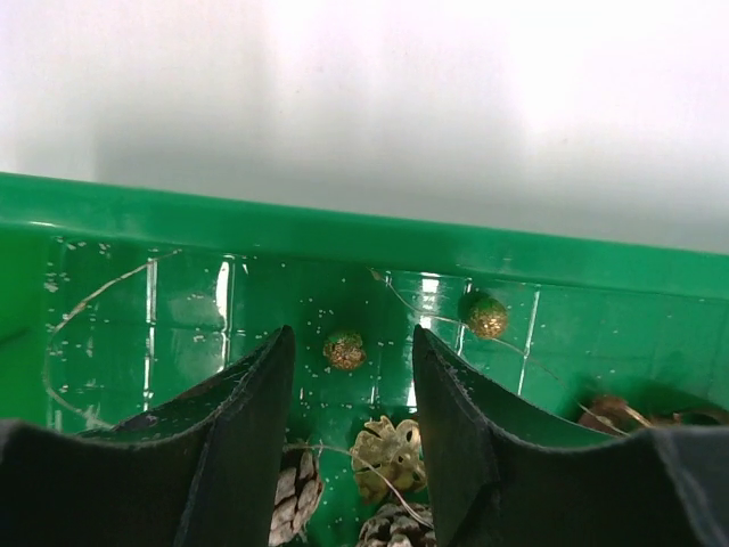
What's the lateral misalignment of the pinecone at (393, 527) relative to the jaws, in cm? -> 1.4cm to the right
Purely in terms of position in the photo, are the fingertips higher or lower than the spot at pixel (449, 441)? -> higher
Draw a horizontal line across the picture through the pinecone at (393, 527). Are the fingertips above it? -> yes
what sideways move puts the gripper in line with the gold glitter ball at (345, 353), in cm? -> 0.3cm to the left
